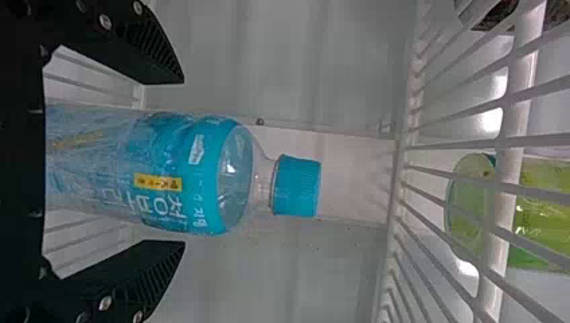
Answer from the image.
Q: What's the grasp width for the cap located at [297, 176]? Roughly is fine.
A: Probably around 2 cm.
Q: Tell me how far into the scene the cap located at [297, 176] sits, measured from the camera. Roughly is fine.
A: Somewhere near 14 cm.
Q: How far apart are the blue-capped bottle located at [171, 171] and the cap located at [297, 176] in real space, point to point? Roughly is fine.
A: Roughly 6 cm.
